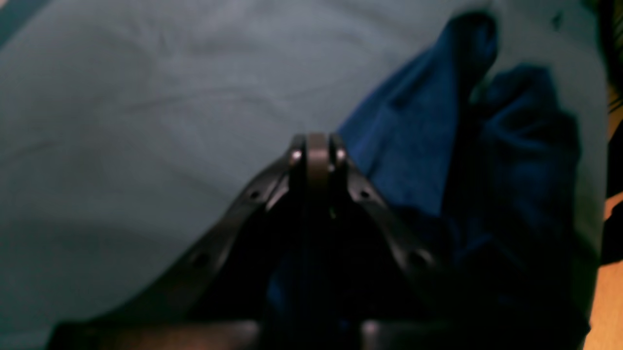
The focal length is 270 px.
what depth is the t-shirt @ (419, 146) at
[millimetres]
186 millimetres

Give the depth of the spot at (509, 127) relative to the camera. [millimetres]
215 millimetres

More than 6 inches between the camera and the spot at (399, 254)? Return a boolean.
False

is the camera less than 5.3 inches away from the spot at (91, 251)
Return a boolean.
False

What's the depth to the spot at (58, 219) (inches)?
6.9 inches

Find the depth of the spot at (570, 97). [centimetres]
26.1 centimetres

